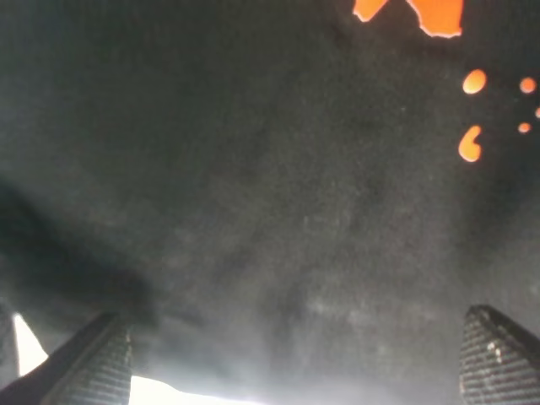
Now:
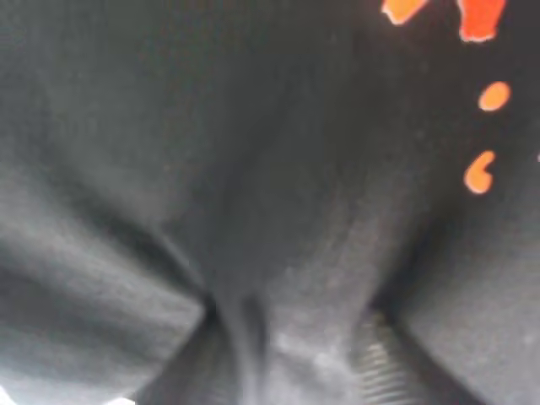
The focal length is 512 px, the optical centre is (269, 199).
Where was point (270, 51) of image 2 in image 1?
[276, 76]
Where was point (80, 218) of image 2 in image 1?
[147, 204]
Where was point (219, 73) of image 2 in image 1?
[242, 94]
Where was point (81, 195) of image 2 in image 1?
[147, 187]
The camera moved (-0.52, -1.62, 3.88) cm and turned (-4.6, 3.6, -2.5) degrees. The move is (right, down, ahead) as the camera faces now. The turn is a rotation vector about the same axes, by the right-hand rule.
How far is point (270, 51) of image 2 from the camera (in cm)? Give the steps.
Same point in image 1: (276, 76)
Lens distortion: small
Without the rotation = (276, 76) rotated by (4.6, -3.6, 2.5) degrees = (250, 31)
Shift in x = 250 - 270 = -20 px
Pixels from centre = 250 - 269 = -19 px
Depth = (focal length * move right - pixels from centre * move ahead) / shift = (512 * (-0.52) - (-19) * 3.88) / (-20) = (-266.24 - (-73.72)) / (-20) = -192.52 / (-20) = 9.6 cm
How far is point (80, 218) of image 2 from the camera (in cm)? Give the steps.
Same point in image 1: (147, 204)
Lens distortion: small
Without the rotation = (147, 204) rotated by (4.6, -3.6, 2.5) degrees = (113, 156)
Shift in y = 156 - 218 = -62 px
Pixels from centre = 156 - 199 = -43 px
Depth = (focal length * move down - pixels from centre * move ahead) / shift = (512 * (-1.62) - (-43) * 3.88) / (-62) = (-829.44 - (-166.84)) / (-62) = -662.6 / (-62) = 10.7 cm
